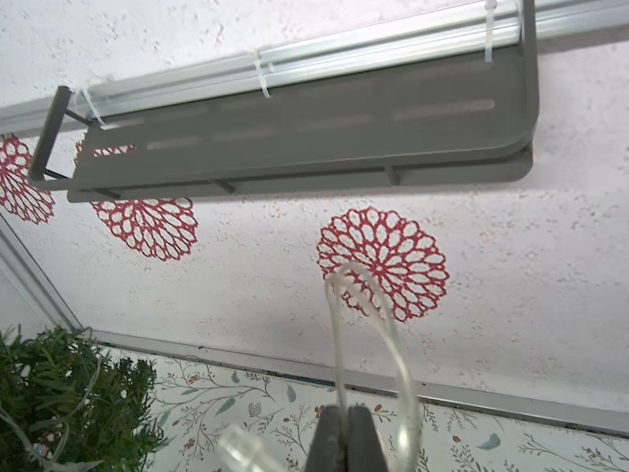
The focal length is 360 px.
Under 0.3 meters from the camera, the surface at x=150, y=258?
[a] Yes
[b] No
[b] No
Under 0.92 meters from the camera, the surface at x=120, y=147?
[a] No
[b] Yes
[b] Yes
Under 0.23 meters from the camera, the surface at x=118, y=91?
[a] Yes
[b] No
[b] No
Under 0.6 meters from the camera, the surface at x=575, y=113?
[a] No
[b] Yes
[b] Yes
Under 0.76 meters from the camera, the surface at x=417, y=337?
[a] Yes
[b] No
[a] Yes
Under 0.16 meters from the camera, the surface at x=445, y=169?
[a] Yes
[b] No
[b] No
